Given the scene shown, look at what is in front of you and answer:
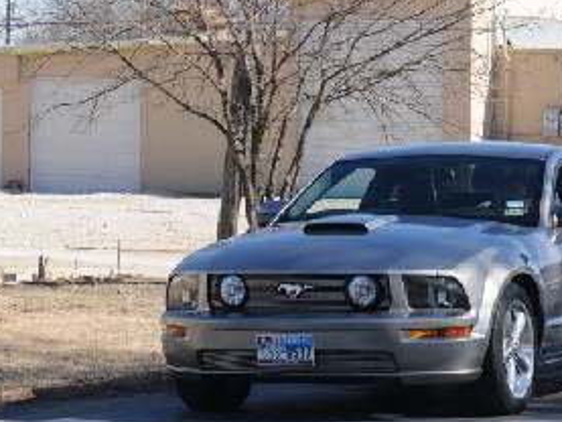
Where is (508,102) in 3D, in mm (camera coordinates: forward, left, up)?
(45920, -4772, 2279)

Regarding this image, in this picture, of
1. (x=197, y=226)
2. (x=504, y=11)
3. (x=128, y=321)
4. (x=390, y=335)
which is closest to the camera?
(x=390, y=335)

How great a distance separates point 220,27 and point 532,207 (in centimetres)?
698

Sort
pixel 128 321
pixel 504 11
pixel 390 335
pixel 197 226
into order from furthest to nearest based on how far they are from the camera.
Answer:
pixel 504 11, pixel 197 226, pixel 128 321, pixel 390 335

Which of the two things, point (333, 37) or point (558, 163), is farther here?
point (333, 37)

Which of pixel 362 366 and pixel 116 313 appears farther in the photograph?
pixel 116 313

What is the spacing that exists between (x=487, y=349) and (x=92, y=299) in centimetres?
794

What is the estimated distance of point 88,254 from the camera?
29.6 m

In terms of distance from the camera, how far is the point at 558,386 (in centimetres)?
1498

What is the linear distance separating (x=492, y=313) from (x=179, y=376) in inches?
75.4

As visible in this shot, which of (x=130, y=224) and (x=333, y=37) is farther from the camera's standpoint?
(x=130, y=224)

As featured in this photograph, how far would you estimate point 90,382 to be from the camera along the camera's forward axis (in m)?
14.6

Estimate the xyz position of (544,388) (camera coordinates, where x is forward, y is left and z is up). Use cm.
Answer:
(1487, -180, -121)

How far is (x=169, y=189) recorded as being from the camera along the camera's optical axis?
5150 centimetres

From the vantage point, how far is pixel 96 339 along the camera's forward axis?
55.8 ft

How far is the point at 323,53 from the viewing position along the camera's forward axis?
1995 centimetres

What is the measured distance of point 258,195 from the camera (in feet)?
67.9

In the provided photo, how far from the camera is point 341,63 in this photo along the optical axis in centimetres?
2025

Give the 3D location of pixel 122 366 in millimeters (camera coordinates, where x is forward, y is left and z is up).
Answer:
(15524, 1126, -1104)

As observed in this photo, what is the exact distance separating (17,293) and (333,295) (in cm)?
833

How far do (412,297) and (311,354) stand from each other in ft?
2.16

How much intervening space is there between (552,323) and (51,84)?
39710mm

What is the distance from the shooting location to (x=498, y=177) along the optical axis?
1391 cm
